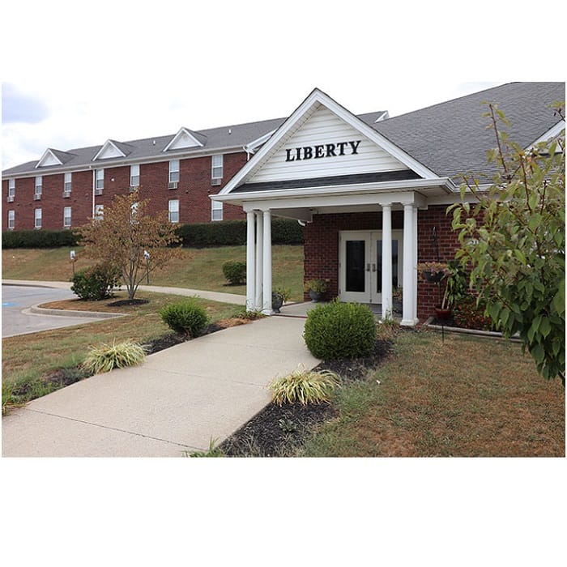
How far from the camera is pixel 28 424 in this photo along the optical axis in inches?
176

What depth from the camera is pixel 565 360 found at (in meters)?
2.81

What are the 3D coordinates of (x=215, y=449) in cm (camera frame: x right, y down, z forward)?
(-59, 143, 390)

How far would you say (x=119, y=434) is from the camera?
13.9 ft

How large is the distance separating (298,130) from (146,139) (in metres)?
26.2

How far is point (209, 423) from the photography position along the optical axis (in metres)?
4.49

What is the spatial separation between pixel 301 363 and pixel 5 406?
3579 millimetres

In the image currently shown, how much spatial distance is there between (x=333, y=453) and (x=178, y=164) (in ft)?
91.1

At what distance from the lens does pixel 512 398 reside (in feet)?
16.9

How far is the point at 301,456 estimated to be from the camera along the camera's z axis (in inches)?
152

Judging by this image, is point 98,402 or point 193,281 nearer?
point 98,402

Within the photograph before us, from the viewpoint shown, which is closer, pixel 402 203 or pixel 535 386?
pixel 535 386

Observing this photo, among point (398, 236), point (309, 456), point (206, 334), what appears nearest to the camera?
point (309, 456)

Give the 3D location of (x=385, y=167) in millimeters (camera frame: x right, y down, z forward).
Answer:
(2194, -2489, 9742)

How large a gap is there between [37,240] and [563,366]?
114 feet

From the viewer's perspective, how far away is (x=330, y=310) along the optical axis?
6.82 m

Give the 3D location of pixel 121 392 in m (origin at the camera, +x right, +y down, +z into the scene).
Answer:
(-1.91, 1.29, 5.37)

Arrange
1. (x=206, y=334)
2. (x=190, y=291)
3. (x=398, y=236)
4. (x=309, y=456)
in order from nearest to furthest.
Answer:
(x=309, y=456)
(x=206, y=334)
(x=398, y=236)
(x=190, y=291)

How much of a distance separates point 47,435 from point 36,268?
2765cm

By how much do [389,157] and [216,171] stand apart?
19724 mm

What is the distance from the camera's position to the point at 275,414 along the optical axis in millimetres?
4723

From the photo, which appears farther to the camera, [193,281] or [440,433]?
[193,281]

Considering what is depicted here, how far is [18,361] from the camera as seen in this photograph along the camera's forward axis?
23.0ft
